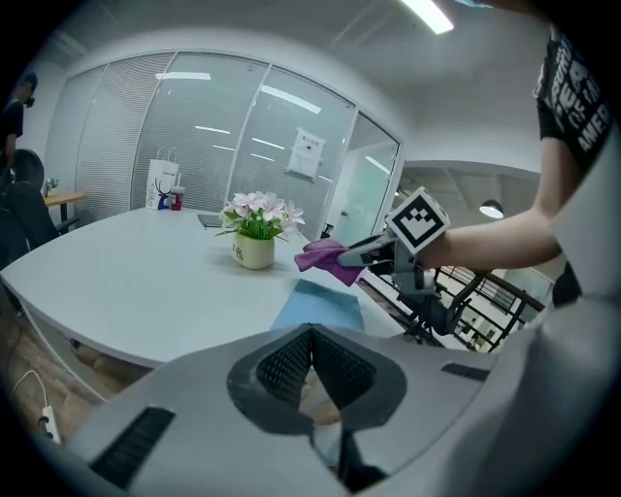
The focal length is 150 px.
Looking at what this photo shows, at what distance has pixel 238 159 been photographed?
1.241 meters

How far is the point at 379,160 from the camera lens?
2068mm

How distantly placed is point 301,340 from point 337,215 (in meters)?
2.938

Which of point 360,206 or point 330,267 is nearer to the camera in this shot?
point 330,267

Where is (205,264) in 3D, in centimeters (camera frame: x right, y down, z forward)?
(-25.4, 3.5, 30.7)

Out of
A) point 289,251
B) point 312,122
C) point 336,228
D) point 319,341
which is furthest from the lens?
point 336,228

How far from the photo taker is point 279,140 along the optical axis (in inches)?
51.39

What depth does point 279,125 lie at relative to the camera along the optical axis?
4.082 ft

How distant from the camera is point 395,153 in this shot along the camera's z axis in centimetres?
184.9

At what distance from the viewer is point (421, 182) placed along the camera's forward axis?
2.921 m

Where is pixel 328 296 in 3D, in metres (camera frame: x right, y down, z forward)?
(0.039, 0.106, 0.324)

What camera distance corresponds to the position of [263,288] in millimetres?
297

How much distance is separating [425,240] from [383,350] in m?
0.171

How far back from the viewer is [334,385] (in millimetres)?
72

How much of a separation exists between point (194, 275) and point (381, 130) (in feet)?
8.604

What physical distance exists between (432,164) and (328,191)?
1.693 m

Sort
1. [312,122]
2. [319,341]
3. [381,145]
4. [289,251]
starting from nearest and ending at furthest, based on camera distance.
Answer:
[319,341]
[289,251]
[312,122]
[381,145]

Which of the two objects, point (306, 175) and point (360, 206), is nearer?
point (306, 175)

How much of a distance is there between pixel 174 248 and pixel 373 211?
2410mm

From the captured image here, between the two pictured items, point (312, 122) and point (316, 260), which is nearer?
point (316, 260)

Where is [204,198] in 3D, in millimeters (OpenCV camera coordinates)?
(-1085, -524, 1250)

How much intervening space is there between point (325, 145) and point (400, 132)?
4.628 feet

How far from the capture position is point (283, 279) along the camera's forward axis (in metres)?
0.361
